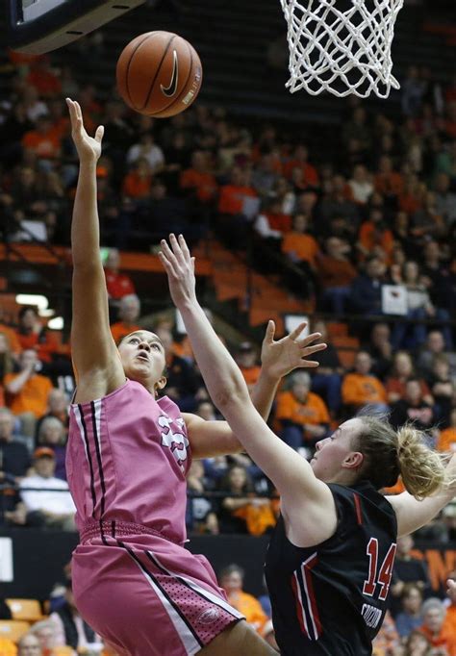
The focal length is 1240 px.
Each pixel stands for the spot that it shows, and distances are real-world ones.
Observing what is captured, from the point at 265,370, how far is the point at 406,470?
57cm

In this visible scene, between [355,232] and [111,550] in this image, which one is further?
[355,232]

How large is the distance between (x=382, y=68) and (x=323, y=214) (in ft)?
27.8

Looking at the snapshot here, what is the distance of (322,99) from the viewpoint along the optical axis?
53.7ft

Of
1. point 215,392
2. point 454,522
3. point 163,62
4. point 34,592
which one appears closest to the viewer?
point 215,392

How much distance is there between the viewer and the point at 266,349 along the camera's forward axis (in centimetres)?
394

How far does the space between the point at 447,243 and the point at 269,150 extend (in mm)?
2366

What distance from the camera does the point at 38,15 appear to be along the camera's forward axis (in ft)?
15.8

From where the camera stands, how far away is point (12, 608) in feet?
27.2

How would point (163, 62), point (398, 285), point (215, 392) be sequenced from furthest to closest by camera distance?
point (398, 285) → point (163, 62) → point (215, 392)

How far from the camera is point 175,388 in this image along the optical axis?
33.7 feet

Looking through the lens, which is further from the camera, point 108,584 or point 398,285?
point 398,285

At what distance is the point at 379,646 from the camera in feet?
28.7

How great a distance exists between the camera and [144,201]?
499 inches

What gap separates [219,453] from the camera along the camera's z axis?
4.30 meters

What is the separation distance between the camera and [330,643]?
354 centimetres

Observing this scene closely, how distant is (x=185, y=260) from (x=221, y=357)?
1.22 ft

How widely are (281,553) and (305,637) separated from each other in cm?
25

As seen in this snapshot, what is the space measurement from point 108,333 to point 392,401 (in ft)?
25.1

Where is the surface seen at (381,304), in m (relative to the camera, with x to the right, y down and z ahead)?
(1.56, -0.24, 12.61)

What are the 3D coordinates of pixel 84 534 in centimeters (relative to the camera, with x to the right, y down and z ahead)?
(-45, 65, 388)

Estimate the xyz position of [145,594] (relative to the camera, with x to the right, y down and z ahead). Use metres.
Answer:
(-0.25, 0.81, 3.77)

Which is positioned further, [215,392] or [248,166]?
[248,166]
